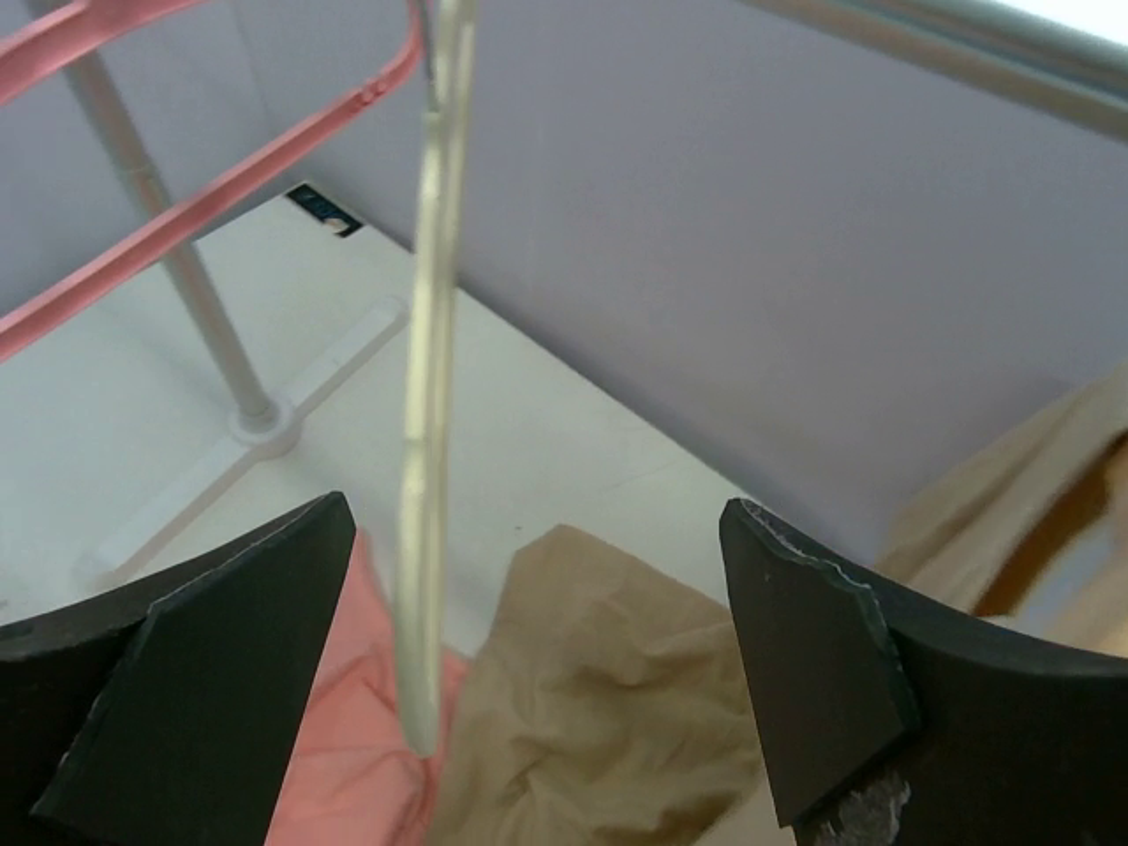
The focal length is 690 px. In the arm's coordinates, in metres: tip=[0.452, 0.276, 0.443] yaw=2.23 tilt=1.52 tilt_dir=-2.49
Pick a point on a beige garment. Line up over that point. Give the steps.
Beige garment: pixel (605, 732)
Spot straight below the gripper: (514, 802)
Gap right in the picture ≈ 0.065 m
Gap up in the picture ≈ 0.047 m
Picture right, in the arm's axes = (cos(yaw), sin(yaw)) = (cos(2.23), sin(2.23)) = (-0.612, 0.790)
Picture up, in the arm's axes = (-sin(yaw), cos(yaw)) = (-0.790, -0.612)
Move = gap right * picture right + gap up * picture up = 0.065 * (-0.612, 0.790) + 0.047 * (-0.790, -0.612) = (-0.077, 0.023) m
New position = tip + move = (0.452, 0.276) + (-0.077, 0.023) = (0.375, 0.299) m
Length of the move = sqrt((-0.077)^2 + 0.023^2) = 0.080 m
Lined up before the move (within 0.02 m)? 0.080 >= 0.02, so no
